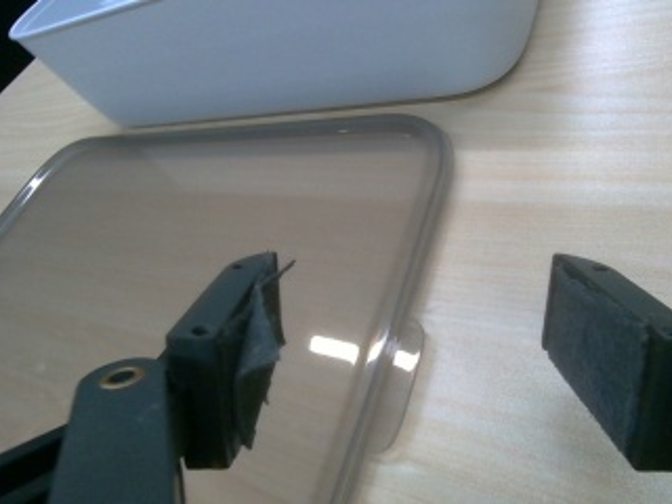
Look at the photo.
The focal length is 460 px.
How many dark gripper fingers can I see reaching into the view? Two fingers
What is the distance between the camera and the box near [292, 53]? about 8.6 inches
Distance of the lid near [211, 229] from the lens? about 9.3 inches
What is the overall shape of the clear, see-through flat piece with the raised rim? Rectangular
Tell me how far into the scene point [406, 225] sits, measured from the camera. about 7.3 inches
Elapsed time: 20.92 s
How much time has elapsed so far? 20.92 s
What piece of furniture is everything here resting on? Table
